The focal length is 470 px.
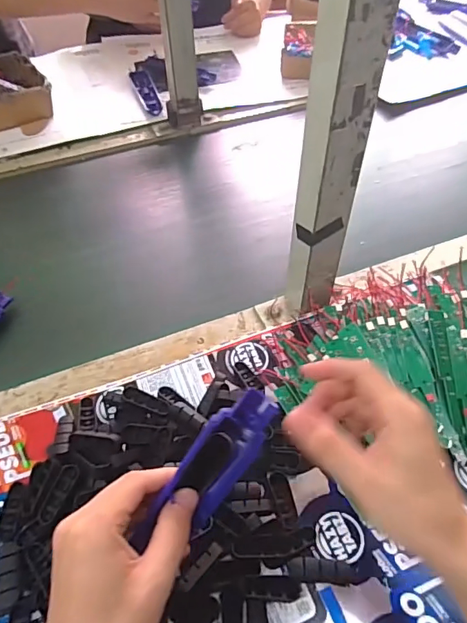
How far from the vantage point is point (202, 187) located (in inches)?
30.80

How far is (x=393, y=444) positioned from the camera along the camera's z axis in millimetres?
290

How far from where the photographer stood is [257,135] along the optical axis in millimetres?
822

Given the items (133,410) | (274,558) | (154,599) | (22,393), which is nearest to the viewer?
(154,599)

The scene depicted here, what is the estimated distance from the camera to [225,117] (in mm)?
863

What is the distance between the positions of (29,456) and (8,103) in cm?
64.8

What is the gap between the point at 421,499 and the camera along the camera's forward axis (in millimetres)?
279

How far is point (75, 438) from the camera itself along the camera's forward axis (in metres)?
0.43

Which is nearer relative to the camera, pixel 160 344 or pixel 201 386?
pixel 201 386

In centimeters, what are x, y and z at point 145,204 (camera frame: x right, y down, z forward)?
(-14.4, -17.5, 76.4)

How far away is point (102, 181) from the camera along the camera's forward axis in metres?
0.77

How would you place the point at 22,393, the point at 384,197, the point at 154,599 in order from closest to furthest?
the point at 154,599 → the point at 22,393 → the point at 384,197

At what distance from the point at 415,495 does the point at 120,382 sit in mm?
318

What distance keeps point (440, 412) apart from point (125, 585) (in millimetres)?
313

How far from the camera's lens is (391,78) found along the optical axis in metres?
0.94

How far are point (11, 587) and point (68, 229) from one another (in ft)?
1.64

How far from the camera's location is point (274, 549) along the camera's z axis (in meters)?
0.38

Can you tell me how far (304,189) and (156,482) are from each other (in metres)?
0.29

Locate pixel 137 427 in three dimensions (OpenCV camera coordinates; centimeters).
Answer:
(-8.9, 10.8, 43.8)

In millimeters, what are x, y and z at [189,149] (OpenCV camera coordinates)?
(-77, -284, 817)

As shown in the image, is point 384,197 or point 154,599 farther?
point 384,197

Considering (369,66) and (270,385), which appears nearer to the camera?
(369,66)

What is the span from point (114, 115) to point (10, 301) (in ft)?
1.48
